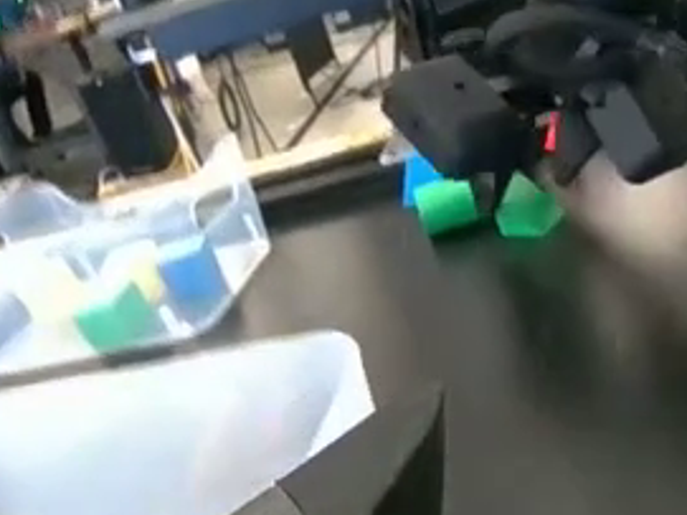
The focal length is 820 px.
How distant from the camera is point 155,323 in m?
0.532

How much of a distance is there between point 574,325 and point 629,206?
11.6 centimetres

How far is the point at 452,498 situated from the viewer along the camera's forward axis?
30.0cm

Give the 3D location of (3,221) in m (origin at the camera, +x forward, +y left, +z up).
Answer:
(0.641, 0.237, 0.025)

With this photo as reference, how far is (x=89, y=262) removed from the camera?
540 millimetres

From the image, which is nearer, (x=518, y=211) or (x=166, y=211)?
(x=518, y=211)

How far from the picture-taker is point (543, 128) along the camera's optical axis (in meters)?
0.483

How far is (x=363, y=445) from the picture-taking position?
0.085 m

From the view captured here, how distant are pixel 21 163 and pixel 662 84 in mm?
4693

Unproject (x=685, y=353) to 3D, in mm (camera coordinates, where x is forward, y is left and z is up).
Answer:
(319, -140, -40)

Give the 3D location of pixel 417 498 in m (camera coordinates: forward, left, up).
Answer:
(0.085, -0.008, -0.025)

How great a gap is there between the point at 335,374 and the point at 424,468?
0.584 feet

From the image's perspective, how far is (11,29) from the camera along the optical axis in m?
4.580

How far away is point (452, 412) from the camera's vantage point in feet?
1.136

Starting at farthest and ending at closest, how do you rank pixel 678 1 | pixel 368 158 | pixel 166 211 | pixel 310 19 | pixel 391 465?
pixel 310 19
pixel 368 158
pixel 166 211
pixel 678 1
pixel 391 465

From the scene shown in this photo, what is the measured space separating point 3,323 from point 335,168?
0.825 feet

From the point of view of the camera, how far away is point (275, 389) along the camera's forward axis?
0.274 m

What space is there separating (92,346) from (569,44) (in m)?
0.347

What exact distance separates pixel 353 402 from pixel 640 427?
0.386 ft

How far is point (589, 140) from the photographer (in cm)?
44.1

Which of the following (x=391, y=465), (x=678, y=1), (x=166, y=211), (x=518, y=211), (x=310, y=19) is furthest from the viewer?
(x=310, y=19)

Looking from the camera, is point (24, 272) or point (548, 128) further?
point (24, 272)

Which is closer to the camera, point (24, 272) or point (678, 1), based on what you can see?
point (678, 1)
